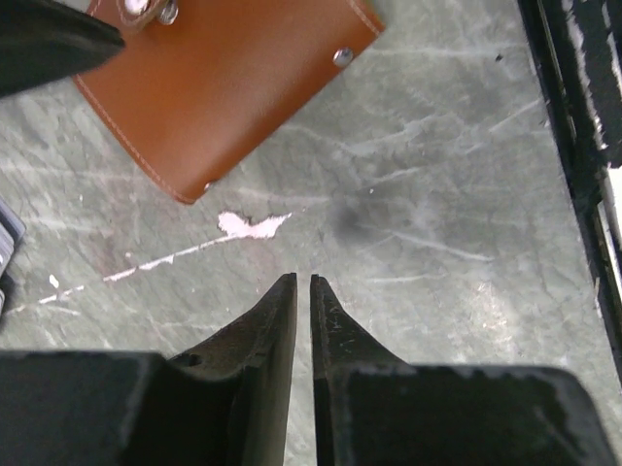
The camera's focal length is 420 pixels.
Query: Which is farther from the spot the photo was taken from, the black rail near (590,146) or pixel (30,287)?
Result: pixel (30,287)
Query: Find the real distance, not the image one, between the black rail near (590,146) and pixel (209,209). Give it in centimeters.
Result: 14.7 cm
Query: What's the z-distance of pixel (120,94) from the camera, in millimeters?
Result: 163 mm
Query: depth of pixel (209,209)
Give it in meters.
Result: 0.188 m
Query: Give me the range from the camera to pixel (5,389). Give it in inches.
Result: 1.3 in
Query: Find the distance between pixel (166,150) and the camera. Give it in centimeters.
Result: 16.6 cm
